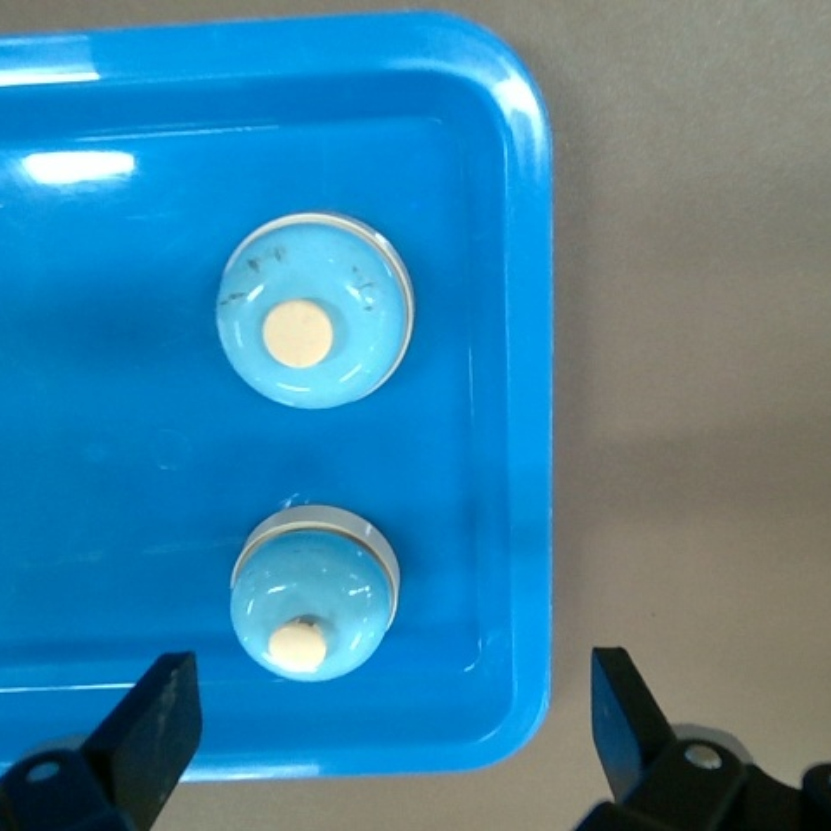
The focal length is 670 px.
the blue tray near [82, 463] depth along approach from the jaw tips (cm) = 9.2
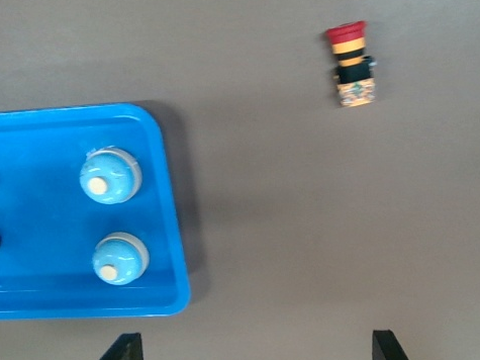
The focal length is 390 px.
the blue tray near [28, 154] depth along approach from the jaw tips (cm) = 30.3
